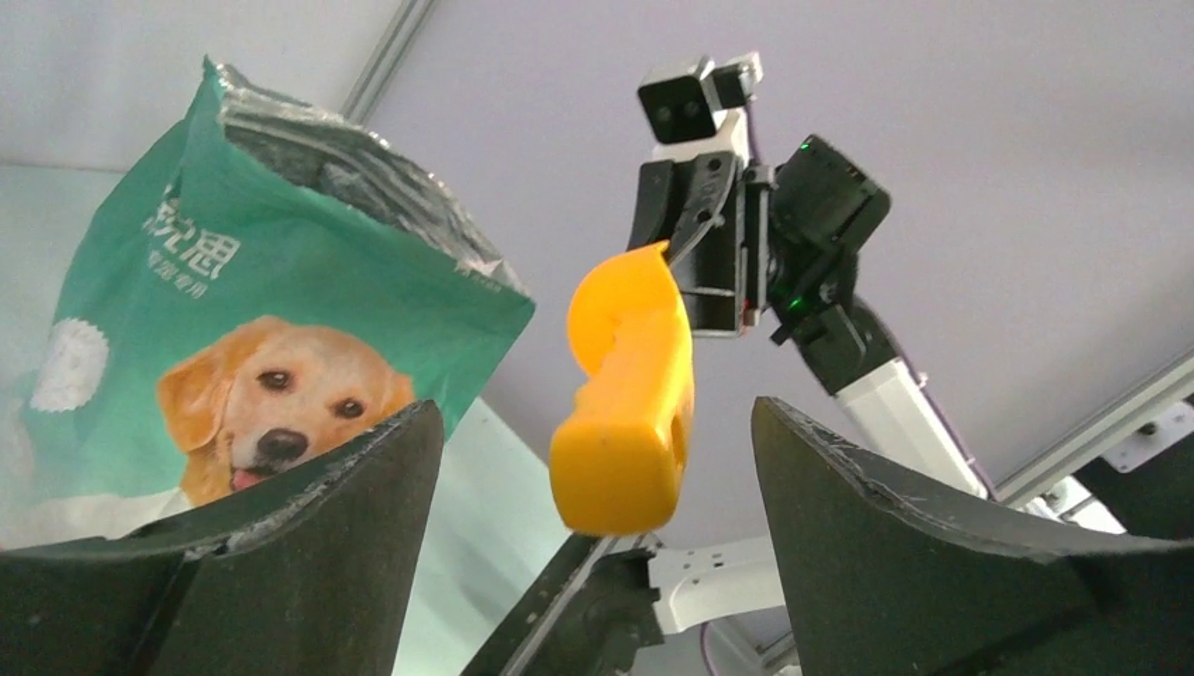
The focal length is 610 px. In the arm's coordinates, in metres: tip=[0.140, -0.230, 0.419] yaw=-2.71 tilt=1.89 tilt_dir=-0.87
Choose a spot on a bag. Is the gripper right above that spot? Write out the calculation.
Bag: pixel (292, 296)
Where the gripper would land: (594, 416)
Offset right in the image ≈ -0.096 m
Offset up in the image ≈ 0.126 m
Image right, in the arm's axes = (cos(yaw), sin(yaw)) = (cos(-2.71), sin(-2.71)) = (-0.908, -0.418)
Image up, in the arm's axes = (-sin(yaw), cos(yaw)) = (0.418, -0.908)
Move = offset right × image right + offset up × image up = -0.096 × (-0.908, -0.418) + 0.126 × (0.418, -0.908) = (0.140, -0.074) m
Target = tip + move = (0.140, -0.230) + (0.140, -0.074) = (0.280, -0.304) m
Distance to move = √(0.140² + (-0.074)²) = 0.158 m
Lined up (within 0.02 m)? 0.158 ≥ 0.02, so no
